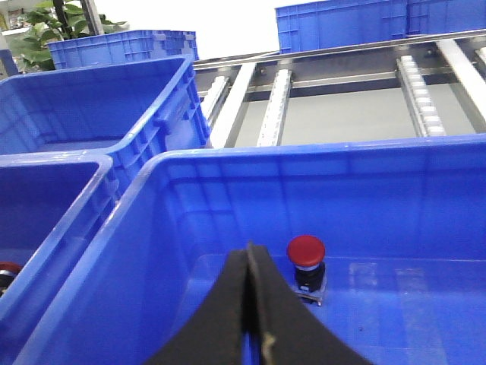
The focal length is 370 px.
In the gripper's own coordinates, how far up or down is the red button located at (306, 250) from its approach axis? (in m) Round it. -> Down by 0.14 meters.
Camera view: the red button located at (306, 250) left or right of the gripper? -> Right.
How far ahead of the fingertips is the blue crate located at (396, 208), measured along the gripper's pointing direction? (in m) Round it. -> 0.26 meters.
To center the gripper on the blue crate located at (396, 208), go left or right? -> Right.
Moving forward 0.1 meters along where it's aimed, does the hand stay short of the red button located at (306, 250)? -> Yep.
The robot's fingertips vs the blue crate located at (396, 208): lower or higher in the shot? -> Lower.
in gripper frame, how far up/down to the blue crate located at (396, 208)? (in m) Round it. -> Down by 0.10 meters.
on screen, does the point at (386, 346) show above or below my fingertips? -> Below.
